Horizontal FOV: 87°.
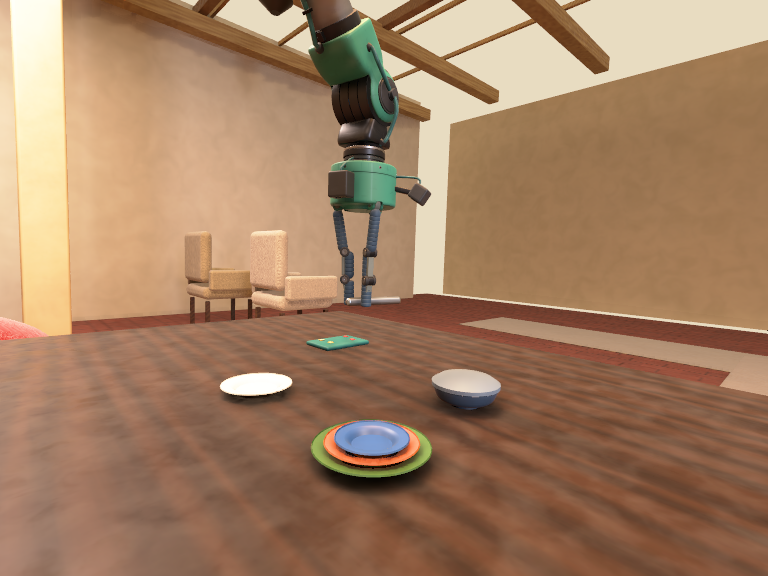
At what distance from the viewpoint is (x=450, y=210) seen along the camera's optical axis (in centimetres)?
1053.9

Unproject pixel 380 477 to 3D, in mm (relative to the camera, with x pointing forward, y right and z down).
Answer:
(371, -3, 173)

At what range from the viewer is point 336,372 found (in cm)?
69.5

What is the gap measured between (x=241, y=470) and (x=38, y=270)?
3.551m

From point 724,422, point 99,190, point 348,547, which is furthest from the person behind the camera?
point 99,190

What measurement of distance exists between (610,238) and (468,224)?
3.312 meters

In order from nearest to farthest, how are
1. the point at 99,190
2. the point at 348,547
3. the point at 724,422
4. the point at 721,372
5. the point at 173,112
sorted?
1. the point at 348,547
2. the point at 724,422
3. the point at 721,372
4. the point at 99,190
5. the point at 173,112

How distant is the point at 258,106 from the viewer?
6.520 m

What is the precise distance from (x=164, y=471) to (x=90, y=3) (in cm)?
678.4

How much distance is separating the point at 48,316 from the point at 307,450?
11.719ft

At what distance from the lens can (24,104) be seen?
2.849 meters

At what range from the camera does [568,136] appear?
8.309m

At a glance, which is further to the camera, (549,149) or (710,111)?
(549,149)

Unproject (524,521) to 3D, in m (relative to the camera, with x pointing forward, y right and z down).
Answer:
(0.315, 0.109, 0.182)

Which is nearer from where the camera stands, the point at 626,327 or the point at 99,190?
the point at 99,190

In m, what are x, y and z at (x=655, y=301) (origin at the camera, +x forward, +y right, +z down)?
(7.289, 4.887, 0.243)

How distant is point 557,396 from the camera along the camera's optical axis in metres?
0.609

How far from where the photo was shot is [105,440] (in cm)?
42.4

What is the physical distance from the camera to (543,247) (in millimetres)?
8763

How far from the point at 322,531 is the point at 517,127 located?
33.045 feet

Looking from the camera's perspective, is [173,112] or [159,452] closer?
[159,452]

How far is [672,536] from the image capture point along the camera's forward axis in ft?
0.995

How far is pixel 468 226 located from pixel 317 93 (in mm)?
4810
